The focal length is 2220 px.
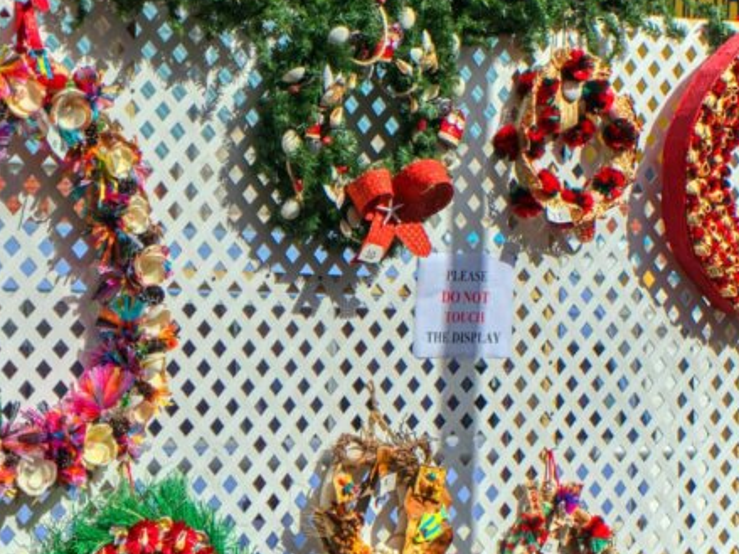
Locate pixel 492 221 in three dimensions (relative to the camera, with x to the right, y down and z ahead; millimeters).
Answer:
(306, -138, 5533)

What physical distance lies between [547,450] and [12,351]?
1684 millimetres

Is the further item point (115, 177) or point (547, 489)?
point (547, 489)

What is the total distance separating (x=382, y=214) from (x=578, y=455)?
39.7 inches

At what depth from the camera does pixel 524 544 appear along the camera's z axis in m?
5.61

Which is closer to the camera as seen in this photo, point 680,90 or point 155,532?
point 155,532

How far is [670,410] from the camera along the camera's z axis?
5990 mm

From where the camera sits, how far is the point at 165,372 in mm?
4781

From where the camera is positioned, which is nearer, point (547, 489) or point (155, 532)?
point (155, 532)

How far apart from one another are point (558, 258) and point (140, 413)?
142 cm

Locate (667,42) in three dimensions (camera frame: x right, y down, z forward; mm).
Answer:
(800, -629, 5988)

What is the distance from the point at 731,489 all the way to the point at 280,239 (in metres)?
1.75

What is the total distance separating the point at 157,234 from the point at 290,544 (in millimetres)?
870

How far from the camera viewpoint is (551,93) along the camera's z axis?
5.56 metres

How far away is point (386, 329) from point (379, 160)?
41 cm

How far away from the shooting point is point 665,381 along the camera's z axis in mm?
5974

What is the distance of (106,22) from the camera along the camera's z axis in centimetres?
466

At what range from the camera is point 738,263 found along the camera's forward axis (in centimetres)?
595

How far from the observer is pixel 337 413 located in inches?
205

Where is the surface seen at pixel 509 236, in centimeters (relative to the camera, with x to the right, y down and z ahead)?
(35, -10, 557)

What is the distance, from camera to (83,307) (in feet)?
15.3
